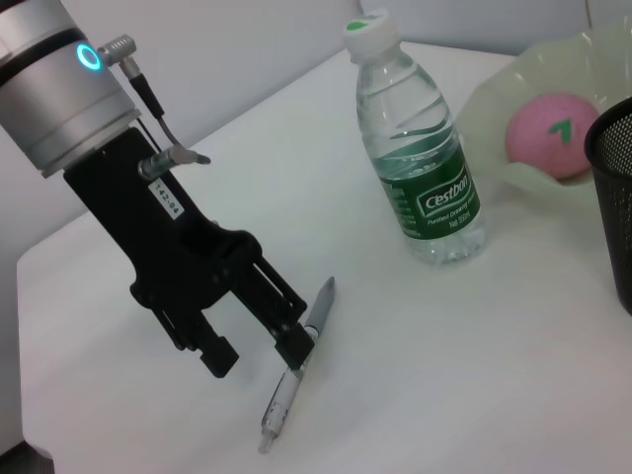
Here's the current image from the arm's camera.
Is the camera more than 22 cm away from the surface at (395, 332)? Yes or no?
Yes
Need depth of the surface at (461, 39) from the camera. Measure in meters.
0.727 m
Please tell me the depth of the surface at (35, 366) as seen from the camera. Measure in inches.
22.2 in
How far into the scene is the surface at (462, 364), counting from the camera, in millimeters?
358 mm
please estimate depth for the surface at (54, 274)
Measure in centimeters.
71.1 cm
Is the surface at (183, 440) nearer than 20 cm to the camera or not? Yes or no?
No
